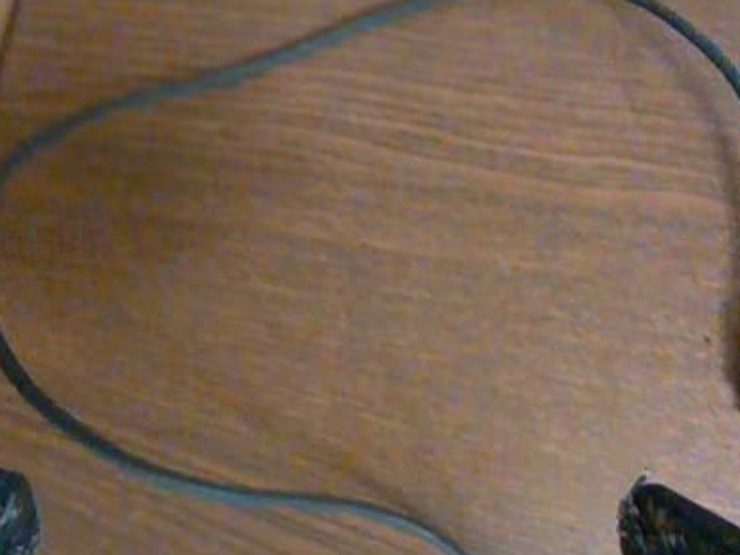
[INFO] pixel column 50, row 159 depth from viewpoint: 221 millimetres
[INFO] pixel column 233, row 487 depth from viewpoint: 196 millimetres
[INFO] pixel column 300, row 176 depth from viewpoint: 217 millimetres
